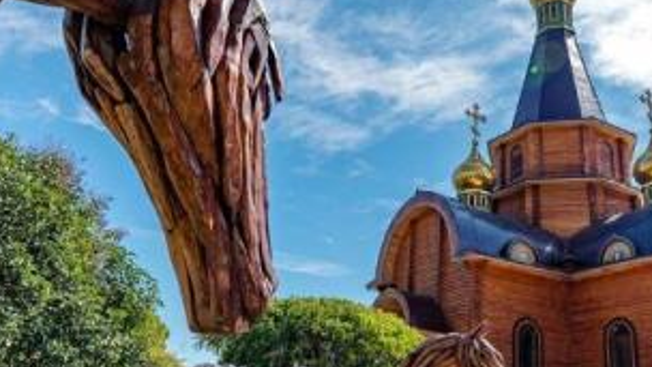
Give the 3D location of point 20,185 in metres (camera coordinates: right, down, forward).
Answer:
(-4.60, 0.04, 10.63)

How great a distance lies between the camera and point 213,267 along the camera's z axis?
3.41ft

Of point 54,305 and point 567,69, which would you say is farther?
point 567,69

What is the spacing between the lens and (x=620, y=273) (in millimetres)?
20206

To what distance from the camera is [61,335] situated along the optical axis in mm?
10026

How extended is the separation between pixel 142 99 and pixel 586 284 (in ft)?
73.4

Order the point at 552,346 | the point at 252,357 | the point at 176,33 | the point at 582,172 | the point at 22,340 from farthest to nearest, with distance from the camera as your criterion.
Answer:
the point at 582,172
the point at 552,346
the point at 252,357
the point at 22,340
the point at 176,33

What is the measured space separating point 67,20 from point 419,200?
72.1ft

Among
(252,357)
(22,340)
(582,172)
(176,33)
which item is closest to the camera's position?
(176,33)

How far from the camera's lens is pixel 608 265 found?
2026 cm

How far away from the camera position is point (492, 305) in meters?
19.9

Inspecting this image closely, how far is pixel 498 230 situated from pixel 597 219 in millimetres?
5422

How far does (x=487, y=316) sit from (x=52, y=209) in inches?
514

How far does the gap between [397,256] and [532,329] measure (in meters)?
5.61

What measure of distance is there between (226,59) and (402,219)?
22747mm

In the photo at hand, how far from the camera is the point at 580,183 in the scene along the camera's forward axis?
2481cm

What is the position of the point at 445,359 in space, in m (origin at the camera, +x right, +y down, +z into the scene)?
(1.13, 1.65, 6.18)

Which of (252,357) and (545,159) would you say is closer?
(252,357)

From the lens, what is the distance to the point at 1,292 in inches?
404

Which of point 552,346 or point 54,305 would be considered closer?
point 54,305

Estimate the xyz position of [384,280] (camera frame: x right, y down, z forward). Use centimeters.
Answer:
(216, 347, 2390)

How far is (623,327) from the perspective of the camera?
19.9 meters

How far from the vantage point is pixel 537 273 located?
2103cm
